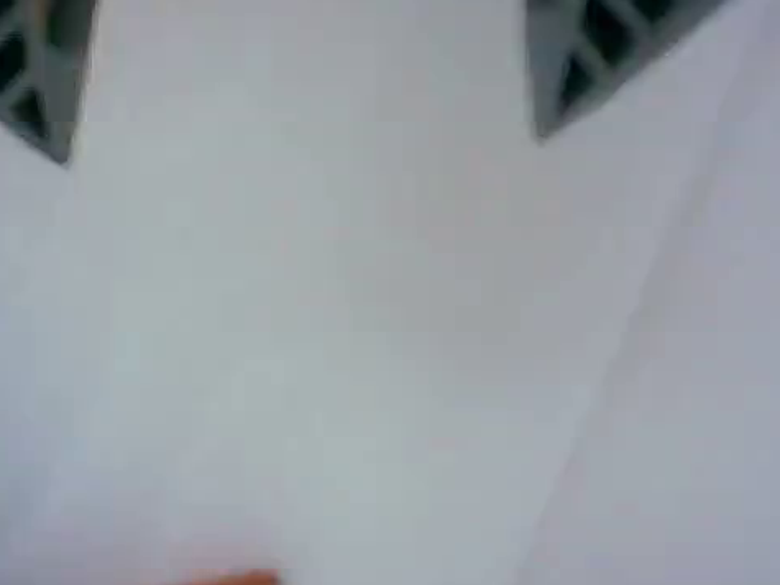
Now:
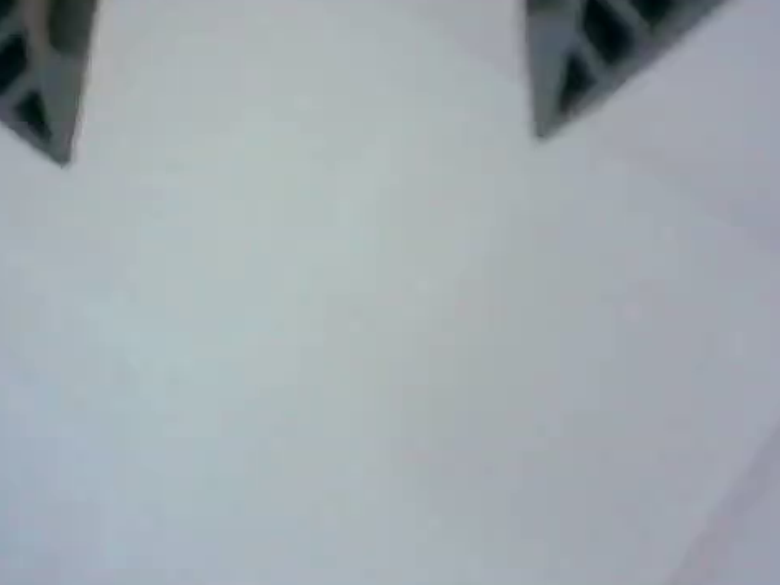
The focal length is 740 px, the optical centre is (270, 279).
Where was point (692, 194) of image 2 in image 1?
[681, 229]
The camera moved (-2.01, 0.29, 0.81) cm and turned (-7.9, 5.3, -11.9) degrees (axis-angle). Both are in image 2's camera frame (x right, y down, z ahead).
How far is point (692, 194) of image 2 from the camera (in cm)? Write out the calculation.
Match in image 1: (681, 229)
Lens distortion: small
With the camera's turn undone = (681, 229) rotated by (7.9, -5.3, 11.9) degrees = (611, 207)
Shift in x = 611 - 692 = -81 px
Pixels from centre = 611 - 270 = 341 px
Depth = (focal length · move right - pixels from centre · move ahead) / shift = (740 · (-2.01) - 341 · 0.81) / (-81) = (-1487.4 - 276.21) / (-81) = -1763.61 / (-81) = 21.8 cm
